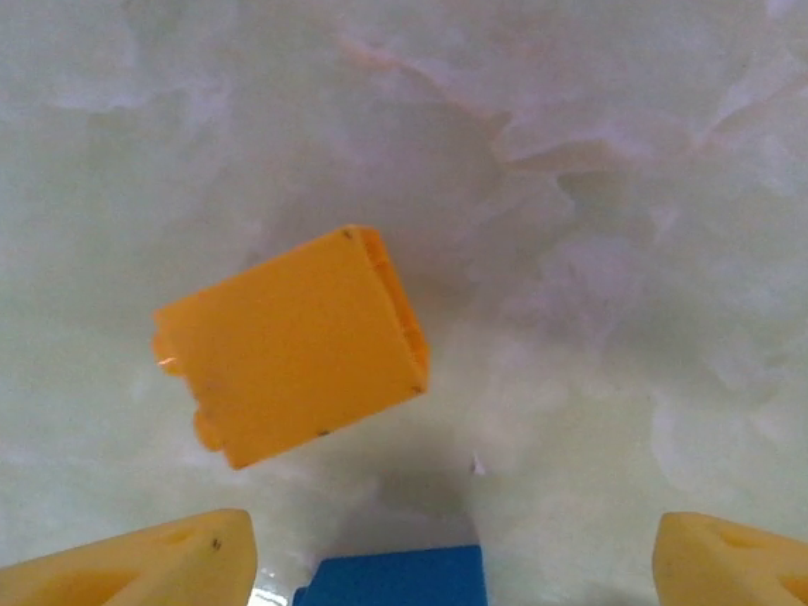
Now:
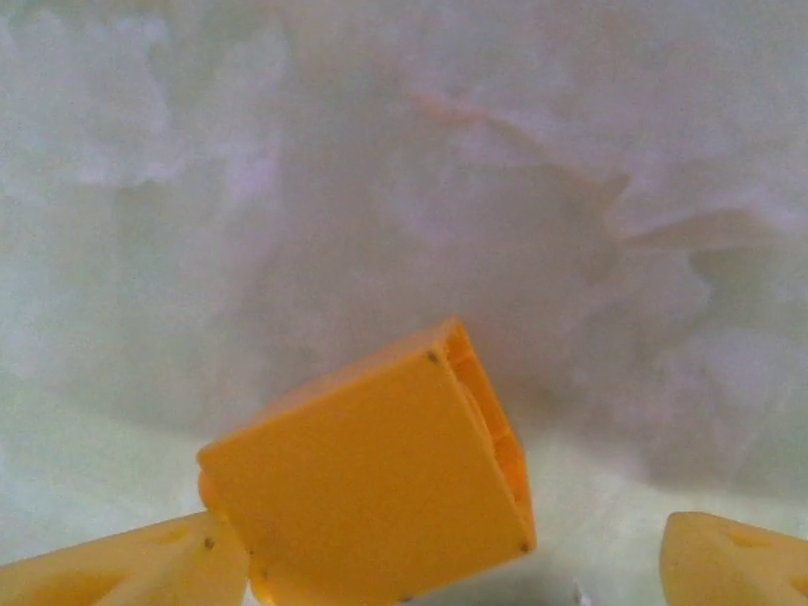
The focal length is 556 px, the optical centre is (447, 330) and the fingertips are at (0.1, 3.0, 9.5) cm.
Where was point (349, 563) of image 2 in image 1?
[276, 398]
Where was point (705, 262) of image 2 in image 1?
[570, 183]
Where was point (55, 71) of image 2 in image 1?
[41, 13]
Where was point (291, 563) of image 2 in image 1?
[230, 405]
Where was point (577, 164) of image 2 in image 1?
[470, 103]
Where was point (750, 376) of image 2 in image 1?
[608, 274]
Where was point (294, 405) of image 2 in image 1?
[235, 276]
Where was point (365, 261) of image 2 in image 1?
[299, 178]
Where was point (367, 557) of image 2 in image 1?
[291, 394]
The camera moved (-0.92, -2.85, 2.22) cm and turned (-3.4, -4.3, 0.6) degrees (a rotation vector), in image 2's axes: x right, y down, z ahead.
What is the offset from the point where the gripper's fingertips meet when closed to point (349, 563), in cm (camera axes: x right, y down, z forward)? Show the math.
Match in image 1: (276, 398)
Lens distortion: small
Corrected for the turn = (276, 398) rotated by (3.4, 4.3, -0.6) degrees = (322, 365)
Shift in y = 365 - 563 = -198 px
Pixels from centre = 365 - 330 = 35 px
Depth = (focal length × move down - pixels from centre × move ahead) / shift = (556 × (-2.85) - 35 × 2.22) / (-198) = (-1584.6 - 77.7) / (-198) = -1662.3 / (-198) = 8.4 cm
Right of the camera = (x - centre x) × depth / focal length = (349 - 447) × 8.4 / 556 = -1.5 cm
Down from the camera = (y - centre y) × depth / focal length = (563 - 330) × 8.4 / 556 = 3.5 cm
From the fingertips = (right, down, depth) - fingertips = (-1.5, 3.5, 8.4) - (0.1, 3.0, 9.5) = (-1.6, 0.5, -1.1) cm
Between the fingers? yes
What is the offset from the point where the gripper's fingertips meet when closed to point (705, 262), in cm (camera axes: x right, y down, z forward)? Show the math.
Match in image 1: (570, 183)
Lens distortion: small
Corrected for the turn = (570, 183) rotated by (3.4, 4.3, -0.6) degrees = (615, 142)
Shift in y = 142 - 262 = -120 px
Pixels from centre = 142 - 330 = -188 px
Depth = (focal length × move down - pixels from centre × move ahead) / shift = (556 × (-2.85) - (-188) × 2.22) / (-120) = (-1584.6 - (-417.36)) / (-120) = -1167.24 / (-120) = 9.7 cm
Right of the camera = (x - centre x) × depth / focal length = (705 - 447) × 9.7 / 556 = 4.5 cm
Down from the camera = (y - centre y) × depth / focal length = (262 - 330) × 9.7 / 556 = -1.2 cm
From the fingertips = (right, down, depth) - fingertips = (4.5, -1.2, 9.7) - (0.1, 3.0, 9.5) = (4.4, -4.2, 0.2) cm
Between the fingers? no
